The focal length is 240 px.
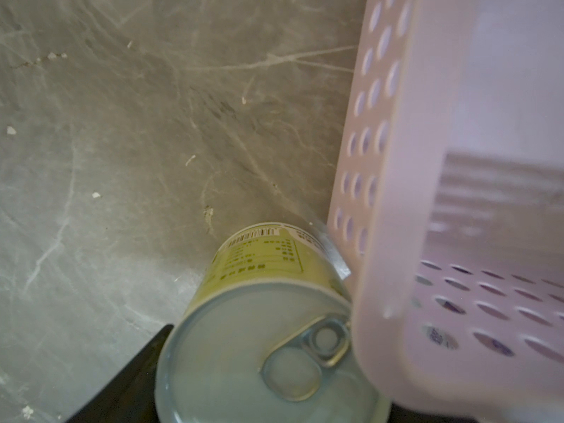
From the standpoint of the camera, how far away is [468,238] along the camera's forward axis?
138mm

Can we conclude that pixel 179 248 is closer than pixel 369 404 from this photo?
No

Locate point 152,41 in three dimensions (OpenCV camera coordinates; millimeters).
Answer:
(-63, -77, 108)

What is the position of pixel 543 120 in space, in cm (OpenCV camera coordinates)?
(13.3, -4.4, 12.8)

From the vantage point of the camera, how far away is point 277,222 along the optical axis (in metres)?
0.129

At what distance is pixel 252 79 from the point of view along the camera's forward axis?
0.115 m

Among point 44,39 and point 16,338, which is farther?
point 16,338

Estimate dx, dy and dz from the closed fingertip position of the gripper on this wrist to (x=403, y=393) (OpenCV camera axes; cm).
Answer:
(3.2, -1.0, -4.2)

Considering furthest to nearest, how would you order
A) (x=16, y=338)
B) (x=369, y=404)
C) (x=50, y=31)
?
(x=16, y=338) > (x=50, y=31) > (x=369, y=404)

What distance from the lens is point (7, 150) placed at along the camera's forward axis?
0.113 metres

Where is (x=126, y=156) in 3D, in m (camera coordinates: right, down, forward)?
(-0.082, -0.027, 0.118)

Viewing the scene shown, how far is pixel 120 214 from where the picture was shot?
4.87 inches

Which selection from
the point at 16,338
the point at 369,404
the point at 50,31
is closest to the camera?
the point at 369,404

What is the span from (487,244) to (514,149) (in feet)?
0.160

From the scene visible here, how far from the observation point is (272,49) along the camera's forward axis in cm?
11.3

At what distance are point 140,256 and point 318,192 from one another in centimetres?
10.5

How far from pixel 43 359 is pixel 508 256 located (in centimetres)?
27.9

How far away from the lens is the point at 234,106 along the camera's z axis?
4.59 inches

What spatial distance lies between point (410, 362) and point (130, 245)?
0.135m

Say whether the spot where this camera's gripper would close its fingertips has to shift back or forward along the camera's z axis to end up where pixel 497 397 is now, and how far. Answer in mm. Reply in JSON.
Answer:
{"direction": "back", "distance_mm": 42}

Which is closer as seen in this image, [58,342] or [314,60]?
[314,60]

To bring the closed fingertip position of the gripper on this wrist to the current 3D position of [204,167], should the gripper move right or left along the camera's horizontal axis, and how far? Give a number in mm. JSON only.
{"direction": "left", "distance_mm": 35}

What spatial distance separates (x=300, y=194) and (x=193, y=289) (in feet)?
0.261

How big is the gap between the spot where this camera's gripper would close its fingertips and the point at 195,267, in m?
0.060

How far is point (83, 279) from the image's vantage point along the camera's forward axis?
13.0 cm

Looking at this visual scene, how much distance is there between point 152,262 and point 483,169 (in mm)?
186

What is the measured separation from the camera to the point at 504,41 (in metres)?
0.119
